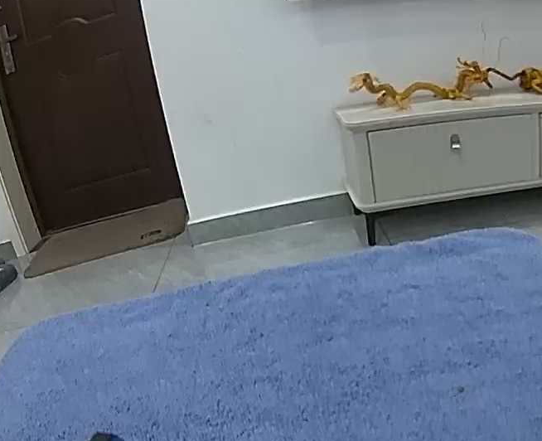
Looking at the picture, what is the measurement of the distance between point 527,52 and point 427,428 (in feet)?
5.838

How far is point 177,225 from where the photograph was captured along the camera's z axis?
2.198 metres

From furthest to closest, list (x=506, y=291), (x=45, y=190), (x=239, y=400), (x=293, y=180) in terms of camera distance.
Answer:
1. (x=45, y=190)
2. (x=293, y=180)
3. (x=506, y=291)
4. (x=239, y=400)

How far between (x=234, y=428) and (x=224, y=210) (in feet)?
5.348

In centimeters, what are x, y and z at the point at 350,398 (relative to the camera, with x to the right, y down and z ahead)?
(5.2, 11.9, 32.3)

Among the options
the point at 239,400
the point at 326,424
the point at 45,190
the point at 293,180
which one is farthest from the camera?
the point at 45,190

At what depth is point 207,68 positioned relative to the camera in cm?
173.7

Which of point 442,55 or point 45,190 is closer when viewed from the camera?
point 442,55

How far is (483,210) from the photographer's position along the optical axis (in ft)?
5.582

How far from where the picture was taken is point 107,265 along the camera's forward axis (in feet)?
6.557

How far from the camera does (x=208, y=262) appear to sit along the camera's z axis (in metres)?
1.787

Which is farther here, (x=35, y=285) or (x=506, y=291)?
(x=35, y=285)

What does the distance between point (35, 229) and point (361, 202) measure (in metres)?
1.859

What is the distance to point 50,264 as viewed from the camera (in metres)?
2.179

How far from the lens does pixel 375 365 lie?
0.347 metres

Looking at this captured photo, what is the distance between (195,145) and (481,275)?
1.532m

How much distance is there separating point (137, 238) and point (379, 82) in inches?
47.79

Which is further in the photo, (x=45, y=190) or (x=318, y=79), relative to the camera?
(x=45, y=190)

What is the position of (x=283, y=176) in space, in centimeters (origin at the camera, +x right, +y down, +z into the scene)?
(4.5, -15.9, 186.0)

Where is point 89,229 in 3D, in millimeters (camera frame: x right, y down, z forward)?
(-936, 25, 2500)

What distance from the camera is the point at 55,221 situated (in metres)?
2.620

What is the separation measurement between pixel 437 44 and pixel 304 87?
0.495 metres

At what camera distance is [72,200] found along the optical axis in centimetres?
257.2
